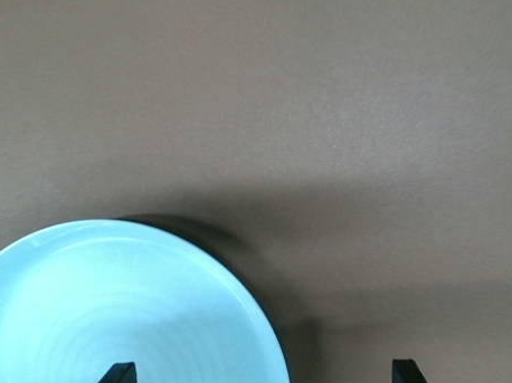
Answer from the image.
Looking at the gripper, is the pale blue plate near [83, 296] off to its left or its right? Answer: left
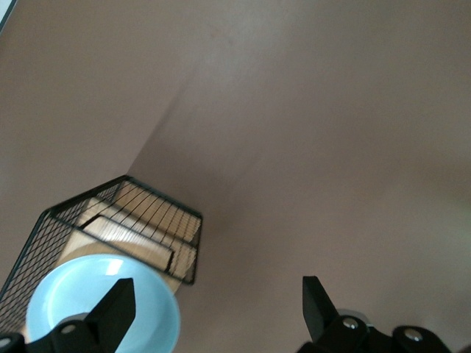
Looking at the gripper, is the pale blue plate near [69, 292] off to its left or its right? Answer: left
